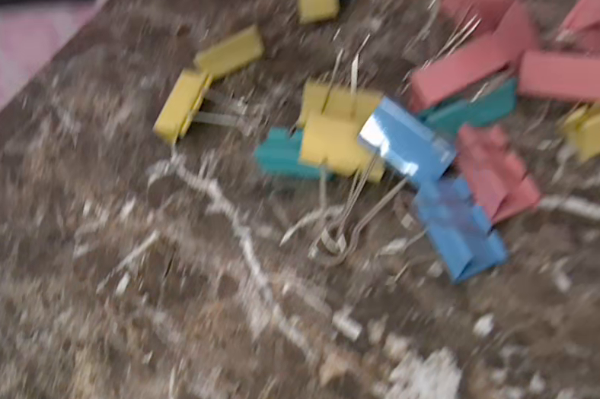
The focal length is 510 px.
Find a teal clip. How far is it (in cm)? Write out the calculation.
Pixel: (477, 112)
Opposite edges: (430, 128), (515, 97)
Apparent span = √((515 - 430)² + (128 - 97)²) = 90 px
Physical span ≈ 5.0 cm
Distance = focal length · physical span / apparent span = 510 · 5.0 / 90 = 28.3 cm
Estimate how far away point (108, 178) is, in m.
0.402
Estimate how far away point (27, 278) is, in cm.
38.7
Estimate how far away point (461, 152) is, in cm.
28.4
